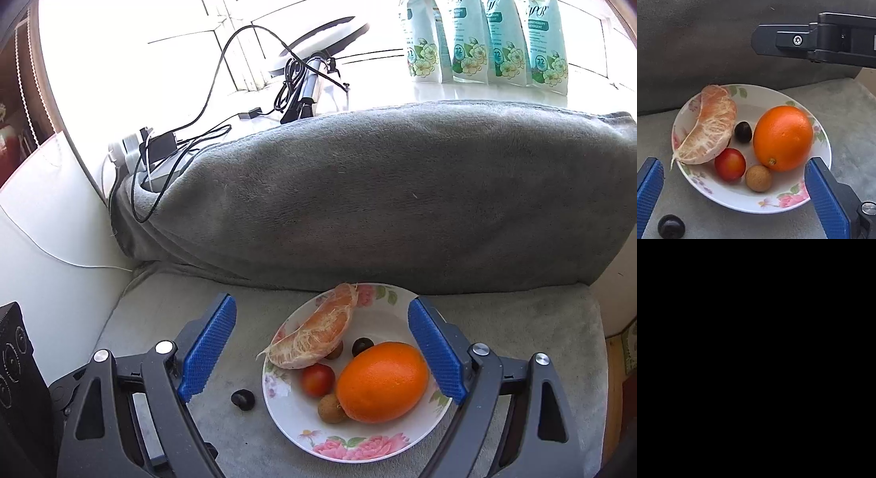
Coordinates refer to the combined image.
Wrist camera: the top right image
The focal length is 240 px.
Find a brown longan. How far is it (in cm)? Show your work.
Location: (759, 178)
Edge pixels: (745, 178), (772, 178)
Size in pixels = 772 - 745 = 27 px
Actual size: about 2.6 cm
Distance from the camera = focal length * actual size / size in pixels = 240 * 2.6 / 27 = 23.1 cm
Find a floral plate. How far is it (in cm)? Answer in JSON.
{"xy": [778, 200], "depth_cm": 21.0}
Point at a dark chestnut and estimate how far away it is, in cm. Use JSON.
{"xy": [743, 132], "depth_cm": 27.1}
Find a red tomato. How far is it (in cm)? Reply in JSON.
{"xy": [730, 165], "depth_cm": 22.7}
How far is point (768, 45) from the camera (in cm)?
13.9
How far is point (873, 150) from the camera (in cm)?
30.2
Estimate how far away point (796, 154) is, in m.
0.225
